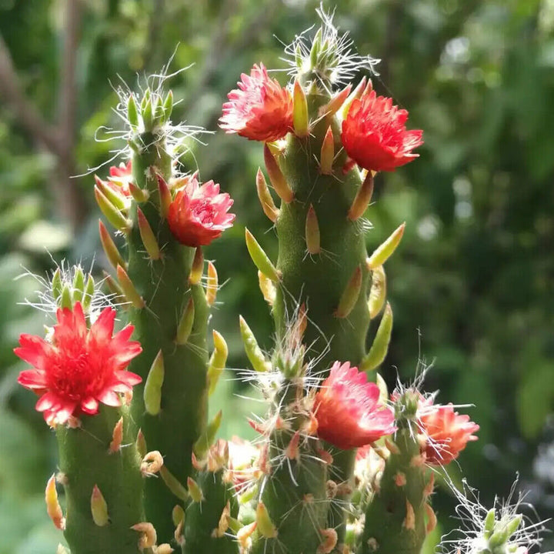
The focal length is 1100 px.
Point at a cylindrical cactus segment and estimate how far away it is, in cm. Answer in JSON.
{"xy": [164, 316], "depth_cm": 26.5}
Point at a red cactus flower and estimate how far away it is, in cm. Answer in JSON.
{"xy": [78, 365], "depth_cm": 23.7}
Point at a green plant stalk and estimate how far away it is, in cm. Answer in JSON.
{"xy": [325, 264], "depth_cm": 26.1}
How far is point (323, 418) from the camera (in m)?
0.243
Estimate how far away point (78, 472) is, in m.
0.245
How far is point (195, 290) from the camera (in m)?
0.269
